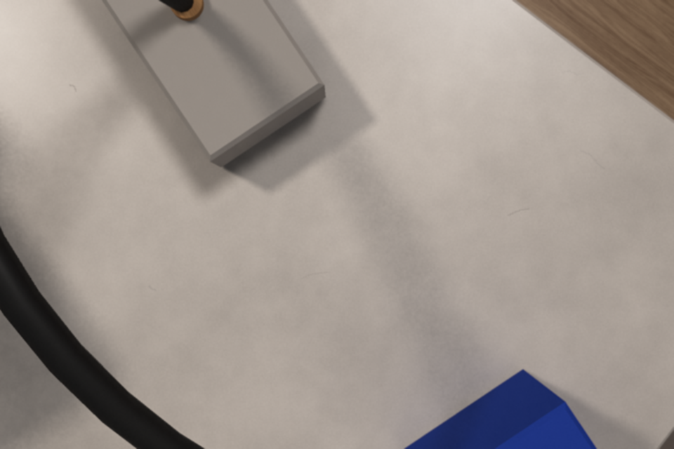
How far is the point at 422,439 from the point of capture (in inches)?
15.77

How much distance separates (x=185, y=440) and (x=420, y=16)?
0.26 metres

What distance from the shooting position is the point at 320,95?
389 mm

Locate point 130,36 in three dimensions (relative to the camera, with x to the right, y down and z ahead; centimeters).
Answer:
(-9.2, -8.4, 36.8)

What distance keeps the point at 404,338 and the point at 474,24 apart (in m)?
0.16

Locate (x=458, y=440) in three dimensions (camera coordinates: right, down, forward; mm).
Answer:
(54, 97, 367)

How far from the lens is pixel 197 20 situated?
0.37m

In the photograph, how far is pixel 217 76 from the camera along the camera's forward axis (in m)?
0.37

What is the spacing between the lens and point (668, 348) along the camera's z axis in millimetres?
407

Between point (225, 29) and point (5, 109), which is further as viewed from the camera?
point (5, 109)

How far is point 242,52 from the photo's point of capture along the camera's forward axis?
1.207 ft

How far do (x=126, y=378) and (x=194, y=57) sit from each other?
16.2 cm

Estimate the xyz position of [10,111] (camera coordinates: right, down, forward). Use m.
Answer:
(-0.162, -0.056, 0.408)

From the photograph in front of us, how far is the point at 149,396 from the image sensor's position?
16.04 inches

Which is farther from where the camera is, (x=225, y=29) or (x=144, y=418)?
(x=225, y=29)

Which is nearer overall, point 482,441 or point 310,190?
point 482,441

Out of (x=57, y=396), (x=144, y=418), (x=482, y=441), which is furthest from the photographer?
(x=57, y=396)

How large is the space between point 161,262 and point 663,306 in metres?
0.25

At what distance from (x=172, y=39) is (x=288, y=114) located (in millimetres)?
62

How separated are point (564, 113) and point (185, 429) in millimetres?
245

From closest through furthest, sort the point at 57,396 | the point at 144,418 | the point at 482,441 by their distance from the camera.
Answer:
1. the point at 144,418
2. the point at 482,441
3. the point at 57,396

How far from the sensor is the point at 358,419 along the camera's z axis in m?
0.41

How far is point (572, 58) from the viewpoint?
0.41 meters
